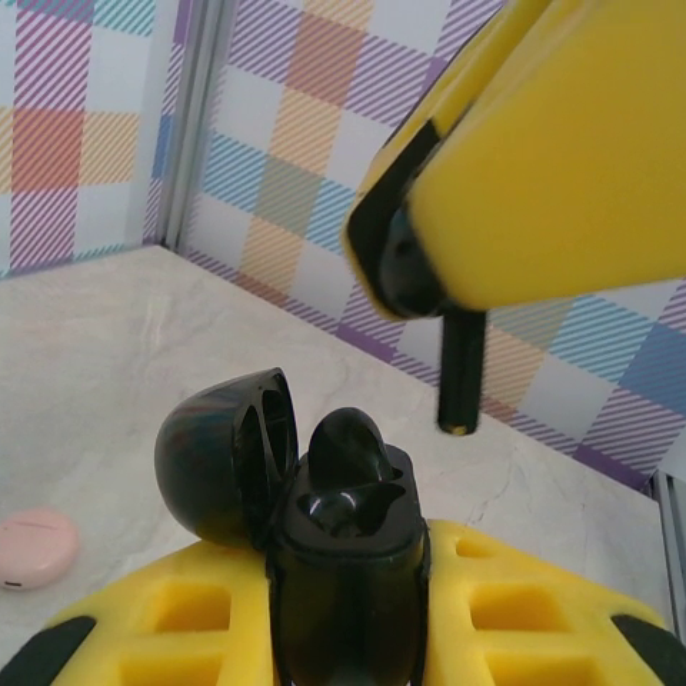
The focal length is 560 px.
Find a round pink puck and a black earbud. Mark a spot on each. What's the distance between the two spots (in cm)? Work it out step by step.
Round pink puck: pixel (32, 546), depth ≈ 31.8 cm
Black earbud: pixel (459, 373), depth ≈ 7.3 cm
Difference across the image ≈ 22.5 cm
Depth difference = 31.8 - 7.3 = 24.5 cm
Straight-line distance = sqrt(difference across the image^2 + depth difference^2) = sqrt(22.5^2 + 24.5^2) = 33.3 cm
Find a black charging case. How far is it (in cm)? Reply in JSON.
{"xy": [348, 563], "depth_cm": 6.4}
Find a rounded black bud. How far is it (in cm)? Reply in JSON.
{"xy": [350, 432], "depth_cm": 8.4}
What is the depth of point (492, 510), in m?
0.51
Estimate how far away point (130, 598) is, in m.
0.06
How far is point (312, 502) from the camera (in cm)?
7.4
